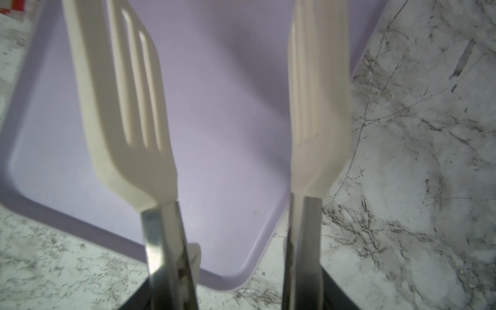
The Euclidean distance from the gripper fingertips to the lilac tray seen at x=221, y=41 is 16.7 cm.
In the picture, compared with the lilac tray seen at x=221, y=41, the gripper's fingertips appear lower.
